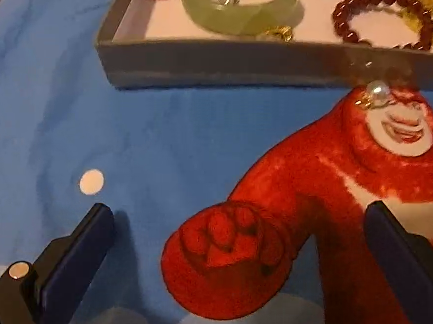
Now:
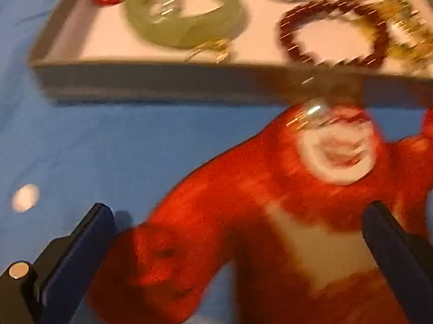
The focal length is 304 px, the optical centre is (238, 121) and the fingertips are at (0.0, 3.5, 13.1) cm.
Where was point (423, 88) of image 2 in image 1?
out of view
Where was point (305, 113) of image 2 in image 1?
[369, 94]
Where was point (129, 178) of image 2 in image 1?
[205, 158]
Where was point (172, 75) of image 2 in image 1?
[241, 57]
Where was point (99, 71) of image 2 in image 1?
[168, 53]
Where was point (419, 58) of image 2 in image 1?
out of view
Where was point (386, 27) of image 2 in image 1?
[430, 16]
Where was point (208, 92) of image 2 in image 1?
[274, 76]
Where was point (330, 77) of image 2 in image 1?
[385, 60]
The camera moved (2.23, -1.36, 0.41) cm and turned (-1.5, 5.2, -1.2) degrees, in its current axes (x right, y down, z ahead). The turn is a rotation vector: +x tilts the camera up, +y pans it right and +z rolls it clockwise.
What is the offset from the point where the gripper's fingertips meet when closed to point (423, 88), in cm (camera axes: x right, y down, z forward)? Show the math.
Same point in image 1: out of view, so can't triangulate
Estimated depth: about 15.8 cm
Right of the camera: about 11.2 cm
Down from the camera: about -2.0 cm
Offset = (right, down, depth) - fingertips = (11.2, -2.0, 15.8) - (0.0, 3.5, 13.1) = (11.2, -5.5, 2.7) cm
Between the fingers? no
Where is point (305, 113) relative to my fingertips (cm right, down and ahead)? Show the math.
Same point in image 1: (369, 94)
Lens distortion: too large to triangulate
Estimated depth: about 15.5 cm
Right of the camera = (x - centre x) * depth / focal length = (305 - 238) * 15.5 / 304 = 3.4 cm
Down from the camera = (y - centre y) * depth / focal length = (113 - 121) * 15.5 / 304 = -0.4 cm
Offset = (right, down, depth) - fingertips = (3.4, -0.4, 15.5) - (0.0, 3.5, 13.1) = (3.4, -3.9, 2.4) cm
Between the fingers? no
